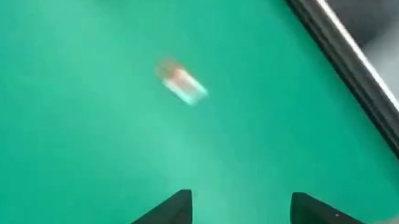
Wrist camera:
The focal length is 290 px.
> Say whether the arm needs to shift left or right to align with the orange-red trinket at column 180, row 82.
left
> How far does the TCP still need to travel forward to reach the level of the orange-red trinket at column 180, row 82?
18.9cm
